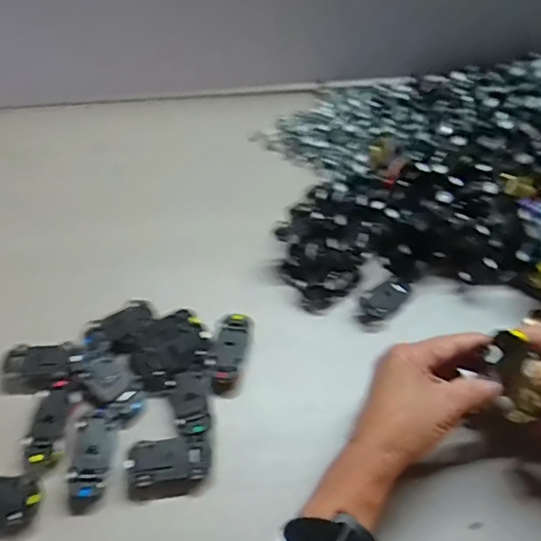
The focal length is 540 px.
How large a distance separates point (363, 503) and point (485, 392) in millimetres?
123

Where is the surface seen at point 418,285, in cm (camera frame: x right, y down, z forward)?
(14.4, 1.4, 52.8)

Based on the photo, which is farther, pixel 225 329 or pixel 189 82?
pixel 189 82

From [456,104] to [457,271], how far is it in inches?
10.64

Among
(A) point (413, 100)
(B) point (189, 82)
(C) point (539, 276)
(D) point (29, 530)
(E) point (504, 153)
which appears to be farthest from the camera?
(B) point (189, 82)

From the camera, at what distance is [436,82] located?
0.73m

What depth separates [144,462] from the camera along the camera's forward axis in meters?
0.40

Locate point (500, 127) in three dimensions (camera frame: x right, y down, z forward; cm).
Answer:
(26.5, -16.5, 63.2)

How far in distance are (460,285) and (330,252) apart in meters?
0.13

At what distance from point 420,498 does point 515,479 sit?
0.07 meters

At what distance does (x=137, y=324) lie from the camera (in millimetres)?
478

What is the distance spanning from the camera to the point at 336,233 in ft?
1.69

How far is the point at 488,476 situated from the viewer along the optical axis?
0.41 meters

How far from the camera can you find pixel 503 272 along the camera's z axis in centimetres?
52.5

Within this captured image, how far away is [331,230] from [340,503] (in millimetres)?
254

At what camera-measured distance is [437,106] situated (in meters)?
0.70

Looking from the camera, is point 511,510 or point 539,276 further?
point 539,276

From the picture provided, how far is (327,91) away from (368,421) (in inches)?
20.38

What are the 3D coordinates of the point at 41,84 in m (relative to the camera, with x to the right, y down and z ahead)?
(-0.337, -0.274, 0.794)

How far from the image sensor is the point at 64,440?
40.9 centimetres

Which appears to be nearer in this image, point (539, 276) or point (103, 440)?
point (103, 440)

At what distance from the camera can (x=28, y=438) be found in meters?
0.41

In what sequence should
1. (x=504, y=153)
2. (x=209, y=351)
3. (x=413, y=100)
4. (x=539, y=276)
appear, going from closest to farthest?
(x=209, y=351) < (x=539, y=276) < (x=504, y=153) < (x=413, y=100)
